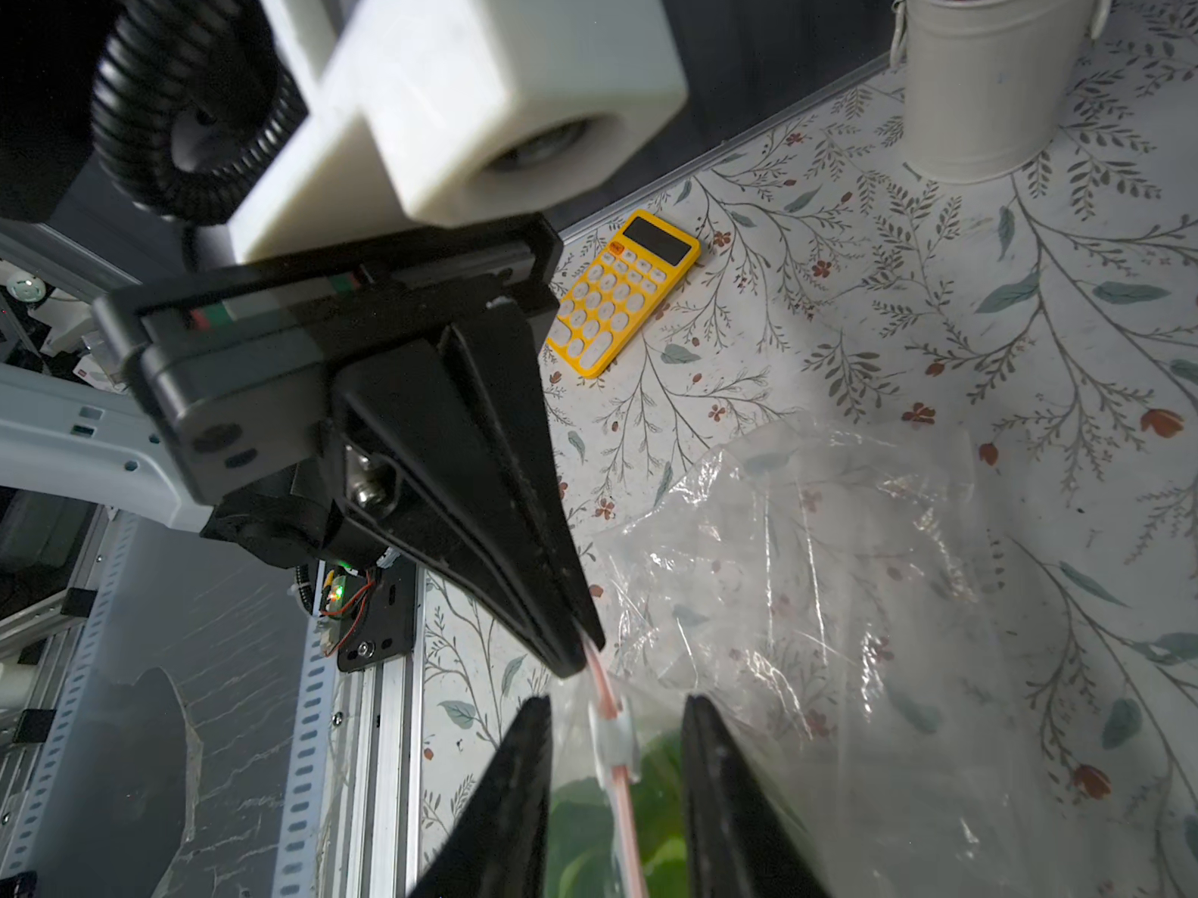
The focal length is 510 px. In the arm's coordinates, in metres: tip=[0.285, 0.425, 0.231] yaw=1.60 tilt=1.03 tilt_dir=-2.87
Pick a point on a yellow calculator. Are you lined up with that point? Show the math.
Yellow calculator: pixel (625, 293)
Where the gripper would land if lowered vertically: (778, 742)
Gap right in the image ~ -0.078 m
Gap up in the image ~ 0.304 m
Image right, in the arm's axes = (cos(yaw), sin(yaw)) = (cos(1.60), sin(1.60)) = (-0.029, 1.000)
Image up, in the arm's axes = (-sin(yaw), cos(yaw)) = (-1.000, -0.029)
Move = gap right * image right + gap up * image up = -0.078 * (-0.029, 1.000) + 0.304 * (-1.000, -0.029) = (-0.302, -0.087) m
Goal = tip + move = (0.285, 0.425) + (-0.302, -0.087) = (-0.017, 0.338) m
Length of the move = sqrt((-0.302)**2 + (-0.087)**2) = 0.314 m
Lined up (within 0.02 m)? 0.314 >= 0.02, so no
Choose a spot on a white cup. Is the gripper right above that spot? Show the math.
White cup: pixel (986, 85)
Where the gripper would land if lowered vertically: (778, 742)
Gap right in the image ~ 0.169 m
Gap up in the image ~ 0.298 m
Image right, in the arm's axes = (cos(yaw), sin(yaw)) = (cos(1.60), sin(1.60)) = (-0.029, 1.000)
Image up, in the arm's axes = (-sin(yaw), cos(yaw)) = (-1.000, -0.029)
Move = gap right * image right + gap up * image up = 0.169 * (-0.029, 1.000) + 0.298 * (-1.000, -0.029) = (-0.303, 0.160) m
Goal = tip + move = (0.285, 0.425) + (-0.303, 0.160) = (-0.018, 0.585) m
Length of the move = sqrt((-0.303)**2 + 0.160**2) = 0.343 m
Lined up (within 0.02 m)? 0.343 >= 0.02, so no
